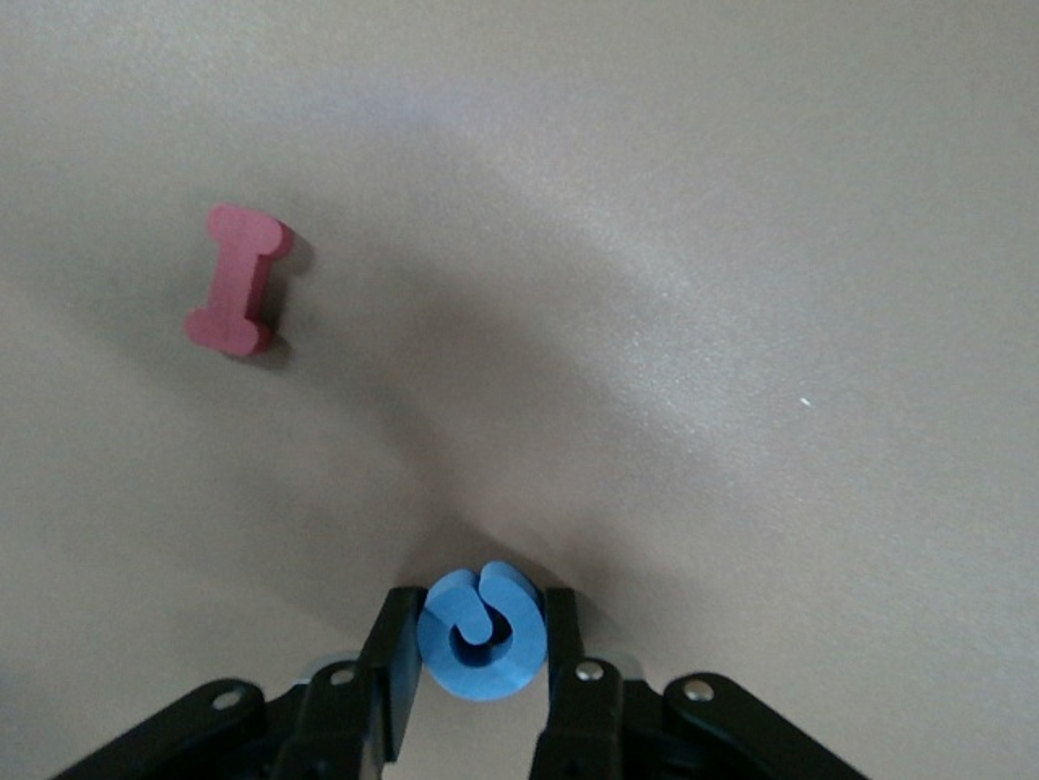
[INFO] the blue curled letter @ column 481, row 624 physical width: 0.03 meters
